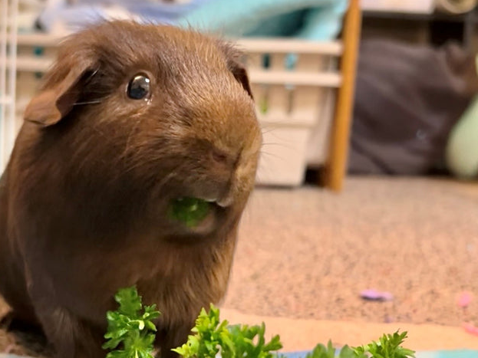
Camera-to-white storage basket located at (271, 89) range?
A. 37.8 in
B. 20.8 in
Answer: A.
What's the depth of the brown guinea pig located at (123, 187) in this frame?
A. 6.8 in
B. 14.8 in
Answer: B.
